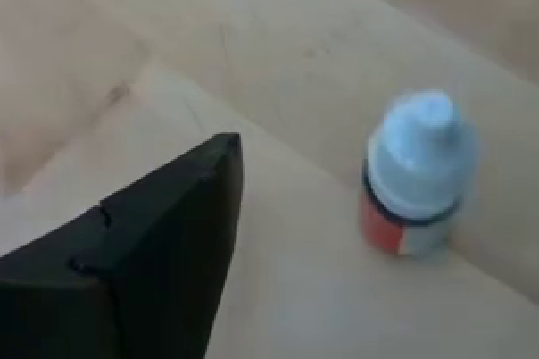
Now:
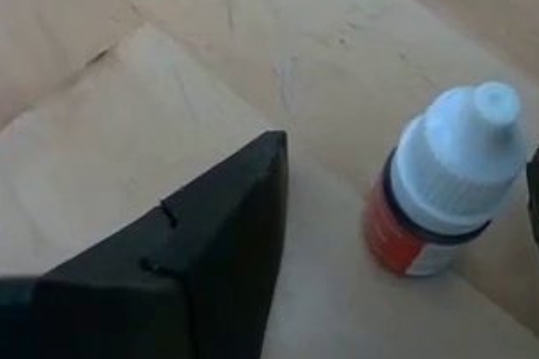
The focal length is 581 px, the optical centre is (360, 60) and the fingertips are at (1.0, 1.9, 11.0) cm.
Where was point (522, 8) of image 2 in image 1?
[493, 1]
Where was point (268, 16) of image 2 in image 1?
[259, 38]
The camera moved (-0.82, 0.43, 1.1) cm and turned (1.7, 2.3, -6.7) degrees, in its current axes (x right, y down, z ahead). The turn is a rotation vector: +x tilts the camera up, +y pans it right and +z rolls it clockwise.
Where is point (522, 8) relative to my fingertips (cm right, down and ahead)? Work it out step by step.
Match in image 1: (493, 1)
Lens distortion: small
Without the rotation = (493, 1) rotated by (-1.7, -2.3, 6.7) degrees = (473, 33)
Disparity in x = 473 - 522 = -49 px
Pixels from centre = 473 - 360 = 113 px
Depth = (focal length × move right - pixels from centre × move ahead) / disparity = (581 × (-0.82) - 113 × 1.1) / (-49) = (-476.42 - 124.3) / (-49) = -600.72 / (-49) = 12.3 cm
Right of the camera = (x - centre x) × depth / focal length = (522 - 360) × 12.3 / 581 = 3.4 cm
Down from the camera = (y - centre y) × depth / focal length = (8 - 60) × 12.3 / 581 = -1.1 cm
From the fingertips = (right, down, depth) - fingertips = (3.4, -1.1, 12.3) - (1.0, 1.9, 11.0) = (2.4, -3.0, 1.3) cm
Between the fingers? no
